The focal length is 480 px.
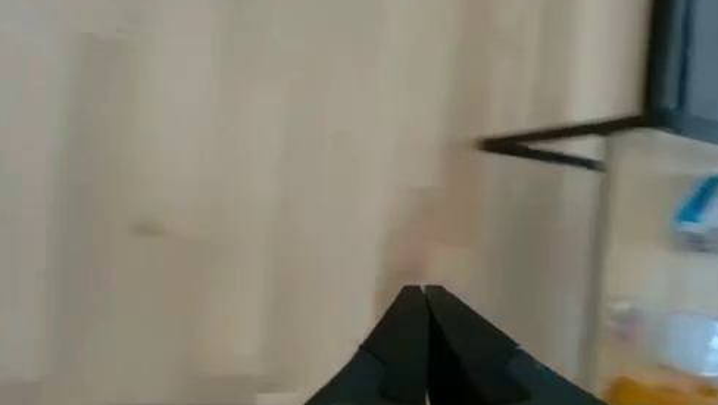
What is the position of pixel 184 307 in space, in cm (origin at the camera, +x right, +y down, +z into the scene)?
(-12.5, 7.5, 34.4)

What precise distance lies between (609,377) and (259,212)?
0.27 metres

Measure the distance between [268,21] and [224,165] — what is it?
0.11 m

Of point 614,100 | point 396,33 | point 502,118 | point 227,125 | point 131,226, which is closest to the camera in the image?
point 131,226

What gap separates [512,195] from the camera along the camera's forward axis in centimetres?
44.4

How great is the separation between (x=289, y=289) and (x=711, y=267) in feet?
1.02

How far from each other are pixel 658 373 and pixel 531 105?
0.27 meters

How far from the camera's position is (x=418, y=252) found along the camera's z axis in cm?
41.1

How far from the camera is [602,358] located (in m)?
0.29

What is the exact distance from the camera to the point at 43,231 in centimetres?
31.2

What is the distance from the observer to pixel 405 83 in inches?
15.82

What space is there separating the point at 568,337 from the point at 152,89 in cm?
43.9

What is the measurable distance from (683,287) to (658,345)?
0.09 meters

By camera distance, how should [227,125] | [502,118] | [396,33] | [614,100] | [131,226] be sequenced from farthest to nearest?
[614,100], [502,118], [396,33], [227,125], [131,226]

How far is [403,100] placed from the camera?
40.2 cm

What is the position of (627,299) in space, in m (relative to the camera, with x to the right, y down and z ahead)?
(0.176, 0.063, 0.302)

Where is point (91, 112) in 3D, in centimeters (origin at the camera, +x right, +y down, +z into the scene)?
(-17.5, -5.9, 32.1)

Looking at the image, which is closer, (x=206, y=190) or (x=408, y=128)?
(x=206, y=190)

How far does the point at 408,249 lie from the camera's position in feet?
1.34

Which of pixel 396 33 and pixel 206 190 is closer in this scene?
pixel 206 190

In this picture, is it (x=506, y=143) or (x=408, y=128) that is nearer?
(x=408, y=128)

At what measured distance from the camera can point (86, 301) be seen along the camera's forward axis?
321 millimetres

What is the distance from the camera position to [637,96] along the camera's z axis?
0.50 meters
